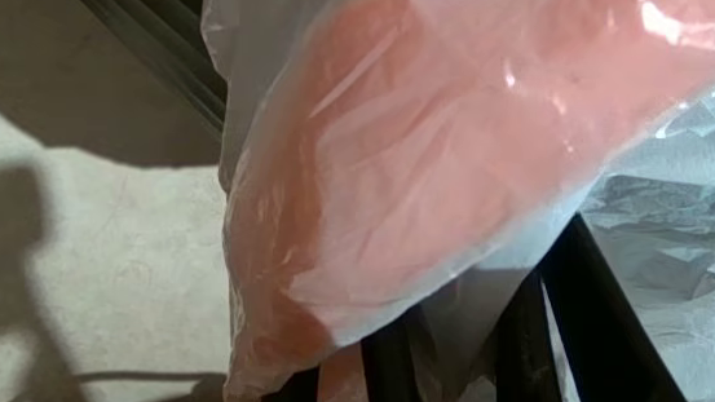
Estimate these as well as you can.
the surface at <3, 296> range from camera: 41 centimetres
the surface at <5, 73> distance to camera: 37 centimetres
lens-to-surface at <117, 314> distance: 45 centimetres
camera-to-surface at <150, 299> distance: 45 centimetres
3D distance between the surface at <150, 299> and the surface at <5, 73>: 15 centimetres
